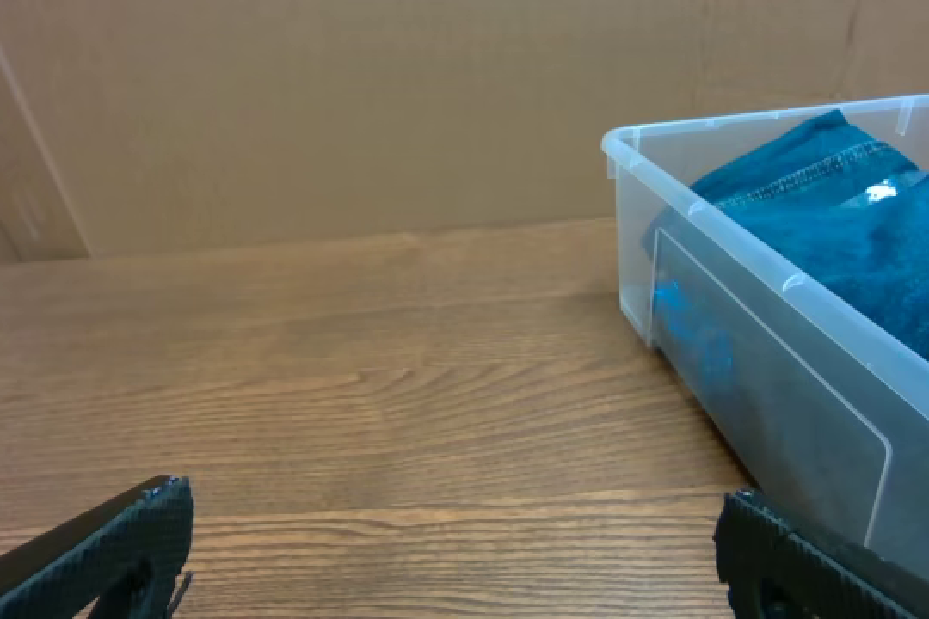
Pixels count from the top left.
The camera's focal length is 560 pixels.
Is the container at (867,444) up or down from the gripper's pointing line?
Down.
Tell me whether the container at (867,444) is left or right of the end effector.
Right.
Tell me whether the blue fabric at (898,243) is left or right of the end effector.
Right.
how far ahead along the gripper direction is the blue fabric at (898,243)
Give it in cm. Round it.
20 cm.
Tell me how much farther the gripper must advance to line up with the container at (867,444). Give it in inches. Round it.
3 in.
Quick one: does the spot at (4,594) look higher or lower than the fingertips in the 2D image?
Lower.
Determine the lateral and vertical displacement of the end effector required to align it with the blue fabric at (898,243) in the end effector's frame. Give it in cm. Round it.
Right: 23 cm / down: 2 cm.
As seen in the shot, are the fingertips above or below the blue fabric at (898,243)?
Below.
